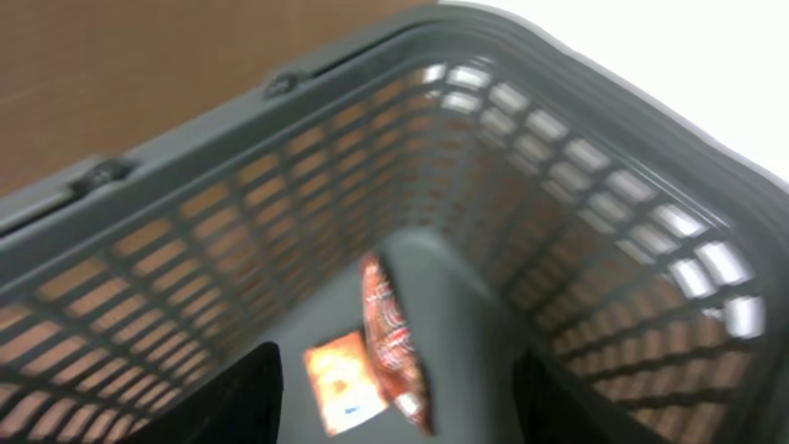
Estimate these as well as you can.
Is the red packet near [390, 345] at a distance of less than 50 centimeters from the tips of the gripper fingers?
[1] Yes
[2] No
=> 1
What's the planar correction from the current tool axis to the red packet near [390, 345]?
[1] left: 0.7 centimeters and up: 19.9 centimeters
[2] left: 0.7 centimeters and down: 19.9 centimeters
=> 2
